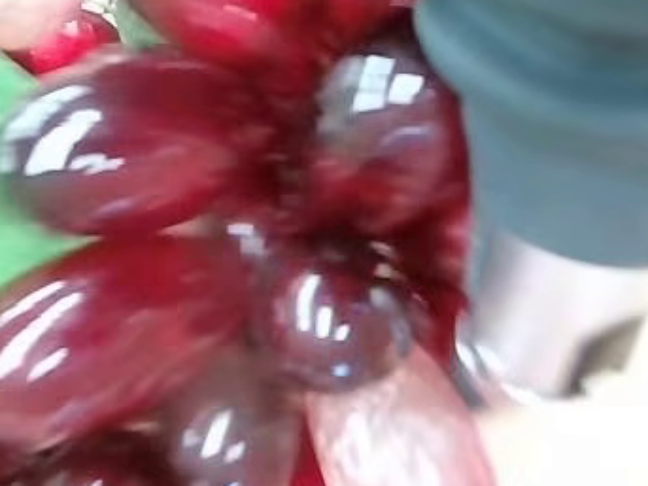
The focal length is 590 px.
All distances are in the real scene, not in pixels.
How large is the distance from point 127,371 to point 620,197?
66 millimetres

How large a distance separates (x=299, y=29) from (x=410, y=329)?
0.159ft

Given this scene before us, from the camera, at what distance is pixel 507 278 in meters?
0.074

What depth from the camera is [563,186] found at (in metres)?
0.062

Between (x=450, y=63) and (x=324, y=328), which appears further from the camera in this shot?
(x=324, y=328)

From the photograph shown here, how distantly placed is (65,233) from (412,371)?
0.058m

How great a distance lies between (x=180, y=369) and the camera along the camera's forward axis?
0.289 ft

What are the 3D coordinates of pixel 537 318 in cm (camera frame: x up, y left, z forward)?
(-0.9, -2.7, 7.4)

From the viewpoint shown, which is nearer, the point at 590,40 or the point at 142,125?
the point at 590,40

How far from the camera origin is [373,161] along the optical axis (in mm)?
83

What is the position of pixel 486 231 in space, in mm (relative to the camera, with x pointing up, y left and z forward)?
(1, -20, 73)

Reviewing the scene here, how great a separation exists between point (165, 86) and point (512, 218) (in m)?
0.049

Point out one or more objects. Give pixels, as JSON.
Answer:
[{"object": "red grapes", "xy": [244, 311]}]

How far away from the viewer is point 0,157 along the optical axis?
3.18 inches

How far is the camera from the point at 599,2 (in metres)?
0.047

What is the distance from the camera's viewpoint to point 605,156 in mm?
57

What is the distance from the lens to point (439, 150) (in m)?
0.082
